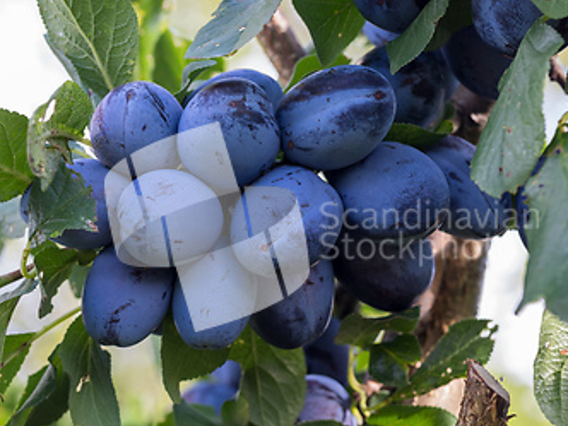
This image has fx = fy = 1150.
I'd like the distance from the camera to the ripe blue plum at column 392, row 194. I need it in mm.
401 mm.
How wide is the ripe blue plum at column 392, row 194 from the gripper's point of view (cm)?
3.3 cm.
